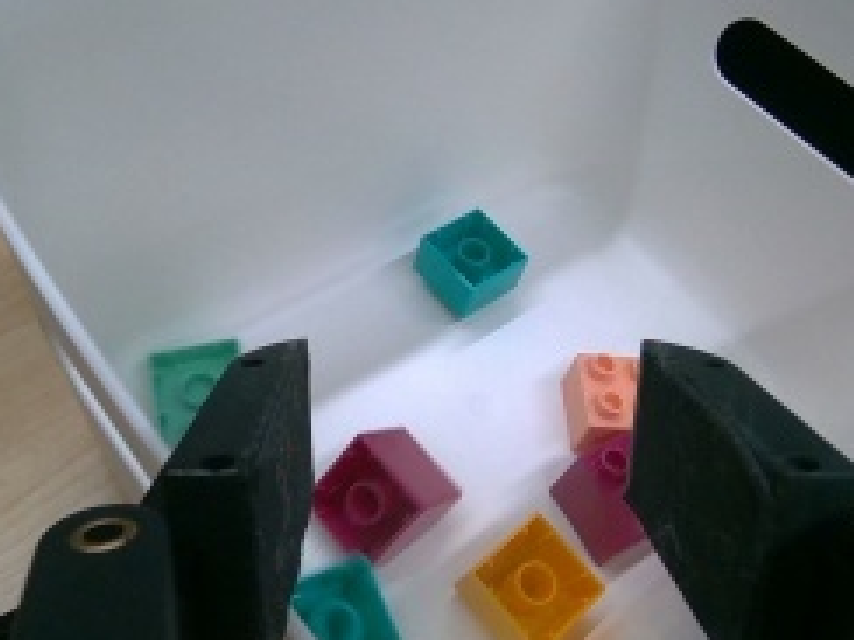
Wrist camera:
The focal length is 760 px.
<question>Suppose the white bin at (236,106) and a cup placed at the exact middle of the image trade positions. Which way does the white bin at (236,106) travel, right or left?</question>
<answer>right</answer>
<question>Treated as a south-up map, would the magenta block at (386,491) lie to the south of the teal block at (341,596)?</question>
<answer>yes</answer>
